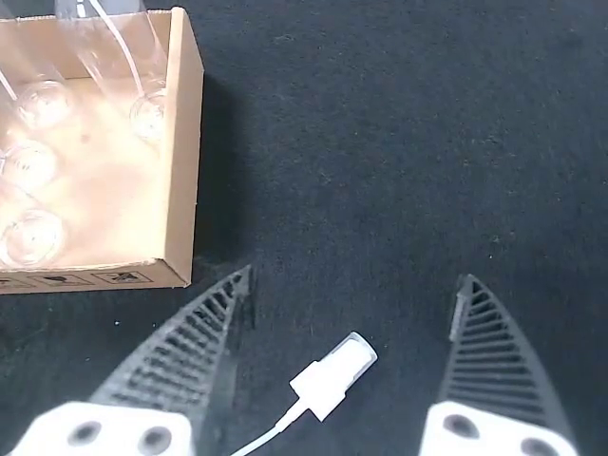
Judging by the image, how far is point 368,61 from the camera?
0.952ft

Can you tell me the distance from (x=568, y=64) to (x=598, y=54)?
22 mm

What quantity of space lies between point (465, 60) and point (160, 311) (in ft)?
0.812

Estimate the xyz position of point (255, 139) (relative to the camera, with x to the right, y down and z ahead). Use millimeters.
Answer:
(-28, -53, 273)

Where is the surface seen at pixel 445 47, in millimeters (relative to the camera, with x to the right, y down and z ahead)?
(98, -117, 290)

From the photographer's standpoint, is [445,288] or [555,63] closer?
[445,288]

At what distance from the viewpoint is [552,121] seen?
0.265 meters

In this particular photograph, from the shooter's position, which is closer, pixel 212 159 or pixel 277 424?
pixel 277 424

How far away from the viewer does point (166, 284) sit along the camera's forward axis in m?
0.234

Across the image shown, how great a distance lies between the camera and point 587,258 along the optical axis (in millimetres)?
233

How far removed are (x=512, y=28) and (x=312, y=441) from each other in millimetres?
286

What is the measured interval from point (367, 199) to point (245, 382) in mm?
121

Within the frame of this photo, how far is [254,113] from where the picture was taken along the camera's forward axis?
11.03 inches

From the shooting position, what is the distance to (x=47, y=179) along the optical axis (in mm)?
270

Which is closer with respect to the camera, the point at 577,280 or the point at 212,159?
the point at 577,280

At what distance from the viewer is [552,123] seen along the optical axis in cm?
26.5

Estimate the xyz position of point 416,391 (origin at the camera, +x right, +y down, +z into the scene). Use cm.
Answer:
(5.8, 8.4, 21.5)

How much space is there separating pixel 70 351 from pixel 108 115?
14.9cm

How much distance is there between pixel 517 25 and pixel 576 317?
0.645 ft

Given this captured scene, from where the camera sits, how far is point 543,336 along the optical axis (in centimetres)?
22.0

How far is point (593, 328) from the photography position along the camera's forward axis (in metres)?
0.220
